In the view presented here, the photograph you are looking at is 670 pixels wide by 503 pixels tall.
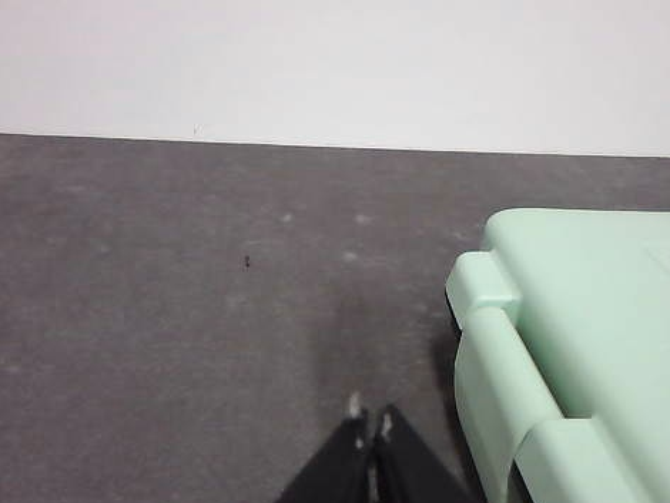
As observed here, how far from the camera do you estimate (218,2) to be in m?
0.643

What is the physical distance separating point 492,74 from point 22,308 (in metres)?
0.513

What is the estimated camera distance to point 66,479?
0.934ft

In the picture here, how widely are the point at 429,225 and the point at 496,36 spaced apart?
258 millimetres

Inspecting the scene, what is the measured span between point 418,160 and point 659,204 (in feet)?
0.804

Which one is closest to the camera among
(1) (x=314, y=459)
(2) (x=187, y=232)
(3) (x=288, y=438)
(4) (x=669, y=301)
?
(1) (x=314, y=459)

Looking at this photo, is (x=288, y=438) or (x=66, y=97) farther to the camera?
(x=66, y=97)

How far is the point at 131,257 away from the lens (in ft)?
1.527

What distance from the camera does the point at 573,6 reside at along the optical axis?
0.666 meters

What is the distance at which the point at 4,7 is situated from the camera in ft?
2.079

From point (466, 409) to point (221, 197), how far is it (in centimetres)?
34.5

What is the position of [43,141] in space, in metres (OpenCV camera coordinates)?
(-0.292, -0.110, 0.677)

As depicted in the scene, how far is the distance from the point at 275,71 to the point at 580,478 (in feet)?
1.861

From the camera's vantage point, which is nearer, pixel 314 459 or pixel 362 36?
pixel 314 459

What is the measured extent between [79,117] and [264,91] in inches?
7.47

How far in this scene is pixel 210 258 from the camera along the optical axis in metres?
0.470

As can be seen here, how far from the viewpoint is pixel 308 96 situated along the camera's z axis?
0.692m

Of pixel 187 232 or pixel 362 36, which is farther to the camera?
pixel 362 36

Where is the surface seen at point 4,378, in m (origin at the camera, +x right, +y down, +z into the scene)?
(-0.168, 0.065, 0.342)

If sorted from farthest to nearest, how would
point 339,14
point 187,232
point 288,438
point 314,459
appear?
point 339,14 → point 187,232 → point 288,438 → point 314,459

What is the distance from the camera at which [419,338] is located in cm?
39.3

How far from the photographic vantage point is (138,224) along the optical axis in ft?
1.689

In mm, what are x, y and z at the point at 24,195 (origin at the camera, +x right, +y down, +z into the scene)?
(-253, -45, 552)
